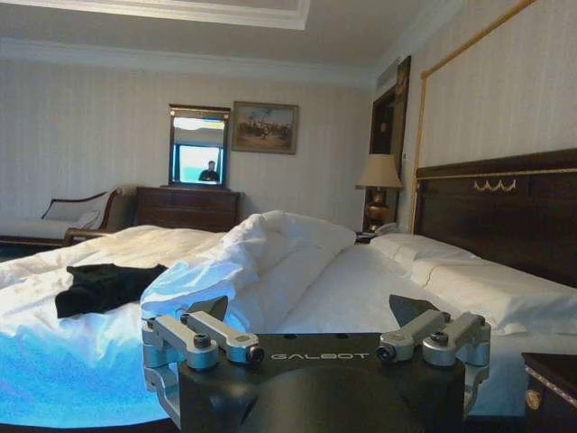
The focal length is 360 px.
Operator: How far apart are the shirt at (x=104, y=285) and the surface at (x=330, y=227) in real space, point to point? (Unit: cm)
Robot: 110 centimeters
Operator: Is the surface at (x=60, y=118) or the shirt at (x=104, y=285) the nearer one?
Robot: the shirt at (x=104, y=285)
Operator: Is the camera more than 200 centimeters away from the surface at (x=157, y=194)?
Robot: yep
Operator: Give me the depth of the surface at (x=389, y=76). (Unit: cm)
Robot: 378 centimeters
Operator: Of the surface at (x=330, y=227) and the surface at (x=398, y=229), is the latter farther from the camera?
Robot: yep
